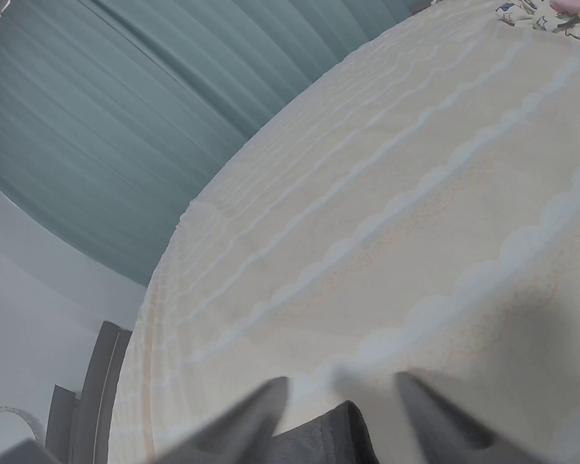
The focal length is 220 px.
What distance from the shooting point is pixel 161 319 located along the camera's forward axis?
416mm

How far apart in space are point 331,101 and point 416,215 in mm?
420

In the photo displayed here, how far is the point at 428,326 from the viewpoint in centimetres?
8.3

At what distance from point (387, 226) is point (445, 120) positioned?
4.66 inches

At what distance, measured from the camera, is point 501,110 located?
4.56 inches

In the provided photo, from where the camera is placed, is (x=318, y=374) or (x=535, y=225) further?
(x=318, y=374)

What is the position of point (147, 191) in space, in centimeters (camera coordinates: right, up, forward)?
(-100.7, 30.0, 150.8)

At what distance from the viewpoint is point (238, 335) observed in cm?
18.9

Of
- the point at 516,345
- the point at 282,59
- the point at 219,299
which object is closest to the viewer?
the point at 516,345

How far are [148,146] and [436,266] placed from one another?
1671mm

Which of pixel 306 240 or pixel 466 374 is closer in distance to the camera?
pixel 466 374

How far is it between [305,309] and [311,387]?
2.04 inches

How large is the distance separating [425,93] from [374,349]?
0.267m

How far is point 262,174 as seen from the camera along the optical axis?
436 millimetres

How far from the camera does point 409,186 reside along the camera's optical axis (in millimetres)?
143

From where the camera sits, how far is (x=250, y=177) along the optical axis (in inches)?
19.75

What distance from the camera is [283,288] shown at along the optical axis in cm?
18.0

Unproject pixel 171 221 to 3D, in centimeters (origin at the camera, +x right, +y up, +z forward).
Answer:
(-90.6, 9.1, 167.5)

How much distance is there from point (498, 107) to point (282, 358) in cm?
25.0

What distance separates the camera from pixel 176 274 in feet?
1.684

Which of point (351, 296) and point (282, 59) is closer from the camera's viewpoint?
point (351, 296)

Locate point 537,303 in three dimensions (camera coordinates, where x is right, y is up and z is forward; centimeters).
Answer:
(9.6, -2.5, 5.2)

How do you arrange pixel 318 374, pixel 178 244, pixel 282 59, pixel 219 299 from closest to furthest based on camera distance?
pixel 318 374 → pixel 219 299 → pixel 178 244 → pixel 282 59
